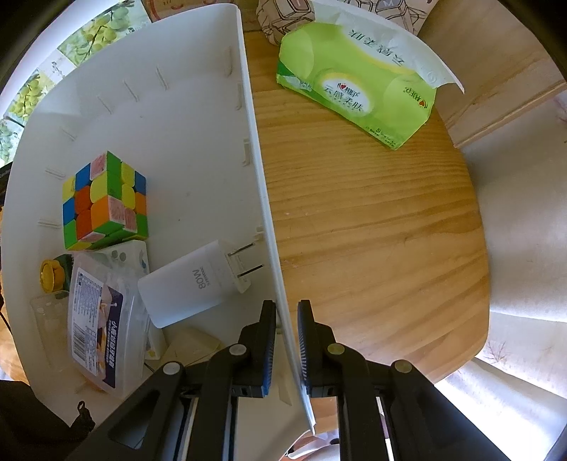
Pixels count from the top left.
Out of the surface at x=423, y=240 and the scrambled colour cube at x=104, y=201, closest to the camera is the scrambled colour cube at x=104, y=201.
Out of the white charger block at x=198, y=283 and the surface at x=311, y=152, the one further from the camera is the surface at x=311, y=152.
In this photo, of the surface at x=136, y=93 and the surface at x=242, y=369, the one closer to the camera is the surface at x=242, y=369.
The surface at x=449, y=276 appears at a camera distance of 17.1cm.
Looking through the camera, the surface at x=347, y=319 is about 16.3cm away.
